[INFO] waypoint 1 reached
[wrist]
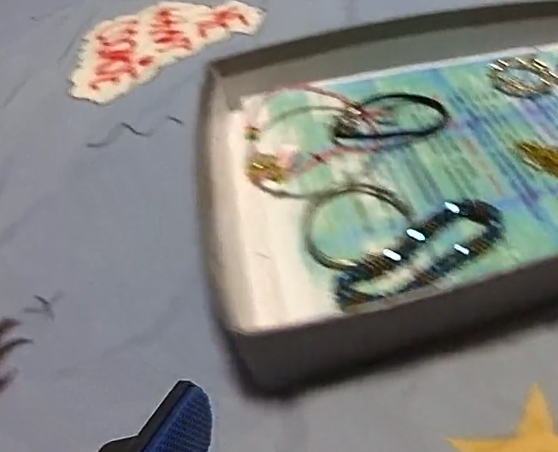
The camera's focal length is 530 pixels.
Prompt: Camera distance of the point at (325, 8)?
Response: Roughly 385 millimetres

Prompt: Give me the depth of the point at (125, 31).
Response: Roughly 405 millimetres

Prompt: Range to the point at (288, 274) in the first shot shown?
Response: Roughly 205 millimetres

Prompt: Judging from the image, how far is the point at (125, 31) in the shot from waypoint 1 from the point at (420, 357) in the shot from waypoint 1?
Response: Roughly 360 millimetres

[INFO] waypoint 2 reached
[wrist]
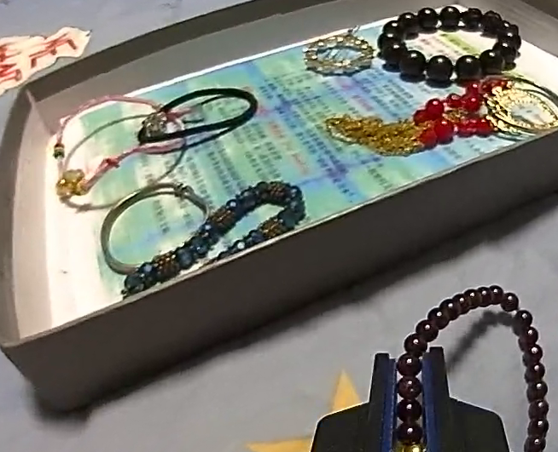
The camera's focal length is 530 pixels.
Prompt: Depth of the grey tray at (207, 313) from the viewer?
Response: Roughly 149 millimetres

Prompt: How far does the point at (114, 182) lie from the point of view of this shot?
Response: Roughly 231 millimetres

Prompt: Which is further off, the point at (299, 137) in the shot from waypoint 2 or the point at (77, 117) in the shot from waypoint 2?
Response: The point at (77, 117) in the shot from waypoint 2

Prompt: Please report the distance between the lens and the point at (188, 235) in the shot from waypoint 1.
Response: Roughly 233 millimetres

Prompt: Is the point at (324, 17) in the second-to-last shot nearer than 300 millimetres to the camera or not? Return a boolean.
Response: False

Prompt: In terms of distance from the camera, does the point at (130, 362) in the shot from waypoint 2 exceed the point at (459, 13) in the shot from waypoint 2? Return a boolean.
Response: False

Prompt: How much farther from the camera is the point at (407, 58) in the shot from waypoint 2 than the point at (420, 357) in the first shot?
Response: 91 millimetres

